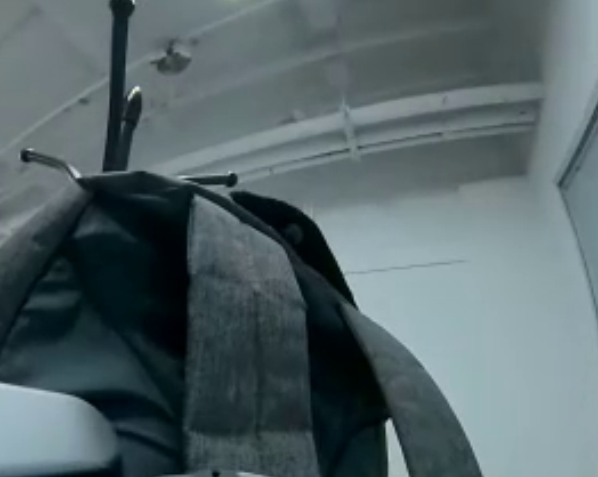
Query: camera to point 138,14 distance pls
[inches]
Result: It's roughly 72.2 in from the lens.
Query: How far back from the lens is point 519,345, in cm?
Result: I'd estimate 145.2 cm.
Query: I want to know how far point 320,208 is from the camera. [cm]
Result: Around 213.8 cm.
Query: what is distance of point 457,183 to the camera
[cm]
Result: I'd say 197.6 cm.
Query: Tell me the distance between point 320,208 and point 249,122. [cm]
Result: I'd say 78.6 cm.
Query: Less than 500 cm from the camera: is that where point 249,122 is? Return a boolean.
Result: true
